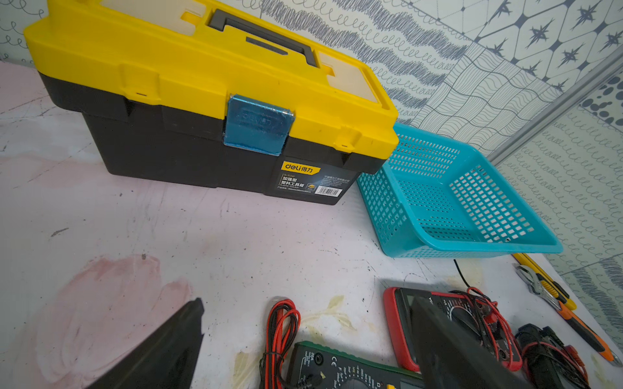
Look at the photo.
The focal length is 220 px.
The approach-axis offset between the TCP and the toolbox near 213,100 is 15.5 cm.
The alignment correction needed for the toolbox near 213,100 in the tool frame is 8.8 cm left and 6.5 cm up.
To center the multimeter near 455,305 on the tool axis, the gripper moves 20.9 cm right and 18.8 cm down.
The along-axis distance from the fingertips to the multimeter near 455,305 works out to 14.3 cm.
